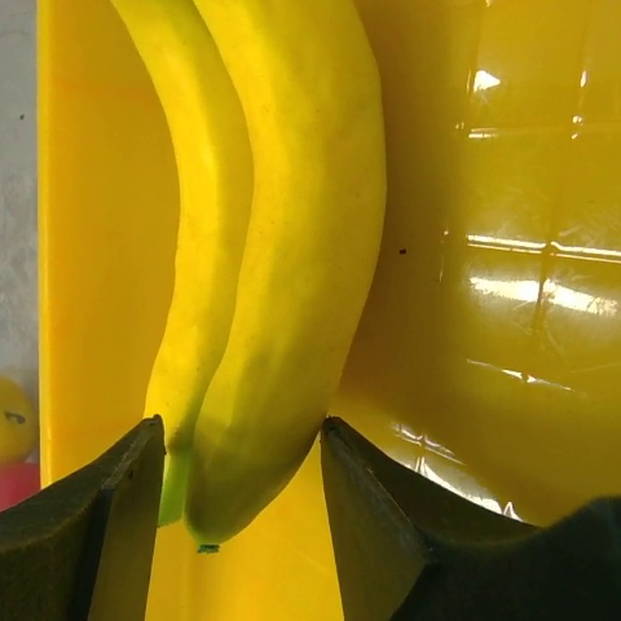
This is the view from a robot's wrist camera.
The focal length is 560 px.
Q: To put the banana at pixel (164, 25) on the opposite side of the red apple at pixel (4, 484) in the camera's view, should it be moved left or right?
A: left
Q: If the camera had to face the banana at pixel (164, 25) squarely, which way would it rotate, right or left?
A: left
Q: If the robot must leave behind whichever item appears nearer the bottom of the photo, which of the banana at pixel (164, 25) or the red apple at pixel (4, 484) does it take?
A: the banana
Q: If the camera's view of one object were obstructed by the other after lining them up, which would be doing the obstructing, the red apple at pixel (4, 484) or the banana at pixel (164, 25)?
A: the banana
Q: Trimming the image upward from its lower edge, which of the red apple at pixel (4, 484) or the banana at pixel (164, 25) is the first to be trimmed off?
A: the red apple
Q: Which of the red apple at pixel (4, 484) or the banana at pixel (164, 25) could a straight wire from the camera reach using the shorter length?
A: the banana
